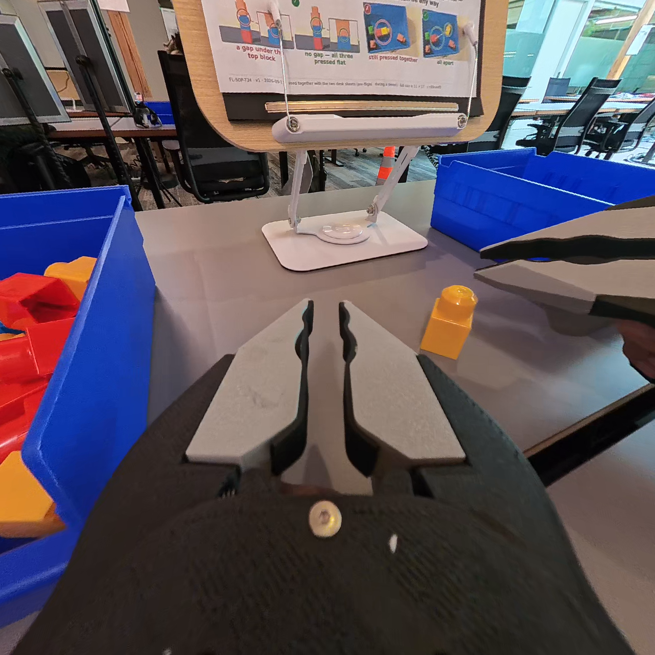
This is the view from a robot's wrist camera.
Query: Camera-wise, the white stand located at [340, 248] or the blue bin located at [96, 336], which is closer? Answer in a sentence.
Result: Comparing how far the white stand located at [340, 248] and the blue bin located at [96, 336] are from the camera, the nearer is the blue bin.
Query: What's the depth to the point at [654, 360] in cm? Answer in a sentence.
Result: The point at [654, 360] sits 16.9 cm from the camera.
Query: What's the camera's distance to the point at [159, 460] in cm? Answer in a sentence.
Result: The picture puts the point at [159, 460] at a depth of 6.3 cm.
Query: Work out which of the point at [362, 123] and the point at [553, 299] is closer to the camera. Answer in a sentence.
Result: Between the point at [362, 123] and the point at [553, 299], the lens is nearest to the point at [553, 299].
